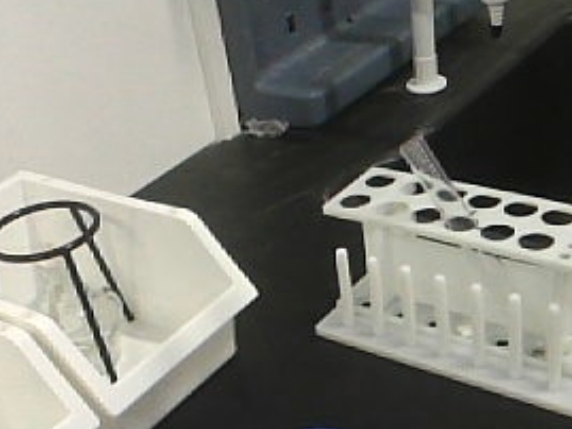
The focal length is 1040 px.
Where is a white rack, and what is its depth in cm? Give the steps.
Position in the image: (464, 296)
Opposite edges: (459, 379), (504, 191)
Apparent span = sqrt((504 - 459)^2 + (379 - 191)^2) = 193 px
Real span: about 13.7 cm
Distance = focal length * real span / apparent span = 1040 * 13.7 / 193 = 73.8 cm
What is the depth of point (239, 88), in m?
1.095
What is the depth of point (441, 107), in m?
1.101
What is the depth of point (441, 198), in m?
0.749
